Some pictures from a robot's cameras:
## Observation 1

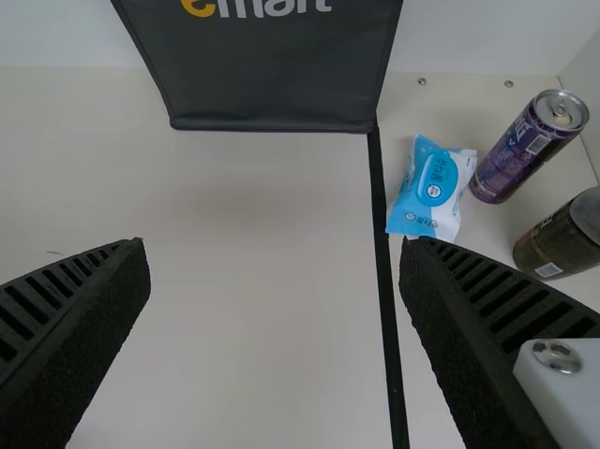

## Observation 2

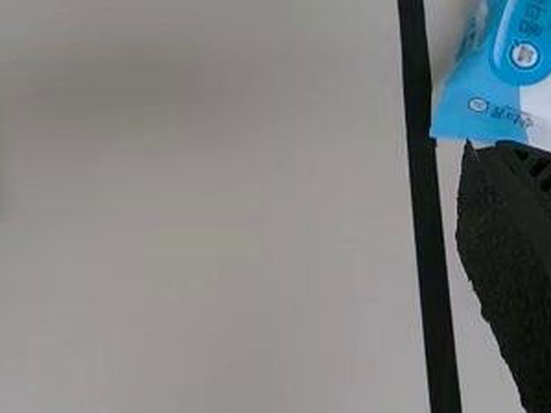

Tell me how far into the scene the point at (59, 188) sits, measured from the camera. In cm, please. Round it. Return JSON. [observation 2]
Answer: {"estimate_cm": 46}
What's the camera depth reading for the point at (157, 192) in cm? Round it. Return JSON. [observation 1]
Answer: {"estimate_cm": 50}
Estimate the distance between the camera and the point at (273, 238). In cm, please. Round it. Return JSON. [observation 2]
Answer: {"estimate_cm": 45}
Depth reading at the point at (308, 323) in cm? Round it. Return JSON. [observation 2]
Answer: {"estimate_cm": 44}
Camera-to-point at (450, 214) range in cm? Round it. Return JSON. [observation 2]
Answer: {"estimate_cm": 46}
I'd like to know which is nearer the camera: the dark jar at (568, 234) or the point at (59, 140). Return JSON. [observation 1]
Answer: {"estimate": "dark jar at (568, 234)"}
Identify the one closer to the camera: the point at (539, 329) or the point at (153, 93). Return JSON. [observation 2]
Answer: {"estimate": "point at (539, 329)"}
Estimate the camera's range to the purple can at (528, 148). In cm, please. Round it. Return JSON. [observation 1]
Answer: {"estimate_cm": 40}
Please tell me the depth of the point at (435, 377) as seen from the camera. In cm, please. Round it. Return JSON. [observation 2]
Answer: {"estimate_cm": 43}
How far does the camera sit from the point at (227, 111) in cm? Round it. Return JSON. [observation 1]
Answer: {"estimate_cm": 52}
